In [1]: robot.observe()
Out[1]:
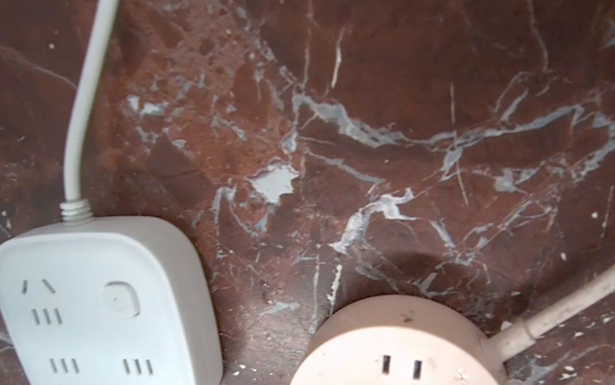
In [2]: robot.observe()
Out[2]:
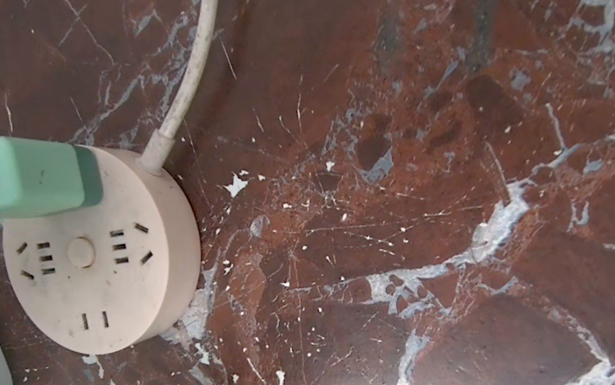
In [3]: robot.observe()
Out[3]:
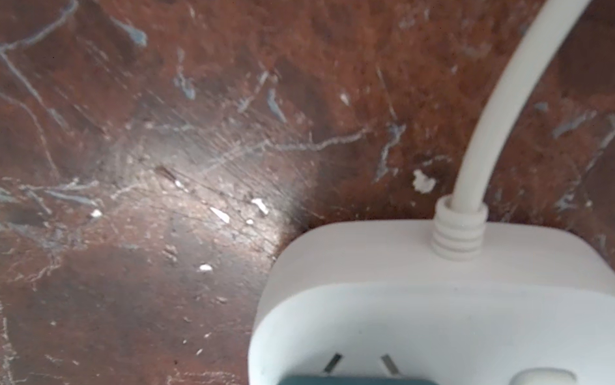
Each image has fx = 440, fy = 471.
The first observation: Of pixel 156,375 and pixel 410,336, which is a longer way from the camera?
pixel 156,375
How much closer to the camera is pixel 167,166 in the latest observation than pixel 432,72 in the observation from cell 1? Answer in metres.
0.06 m
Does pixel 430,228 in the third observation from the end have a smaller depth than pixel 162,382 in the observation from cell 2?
yes
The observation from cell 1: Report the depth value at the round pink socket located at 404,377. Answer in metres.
~0.17 m
